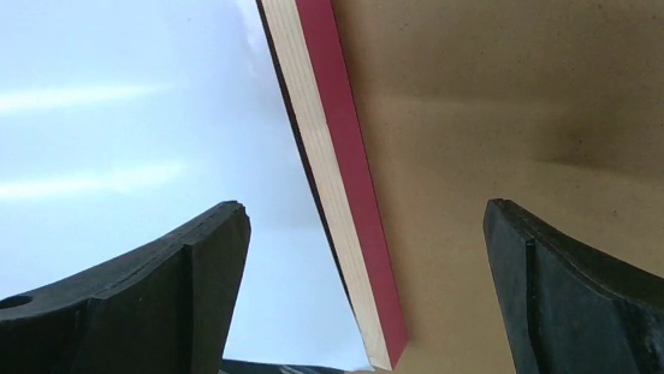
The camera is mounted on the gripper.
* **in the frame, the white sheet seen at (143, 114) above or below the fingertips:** above
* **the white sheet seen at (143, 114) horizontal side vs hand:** left
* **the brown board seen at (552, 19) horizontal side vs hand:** right
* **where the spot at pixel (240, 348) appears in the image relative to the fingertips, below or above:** below
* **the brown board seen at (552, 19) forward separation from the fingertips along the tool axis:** 1.5 inches
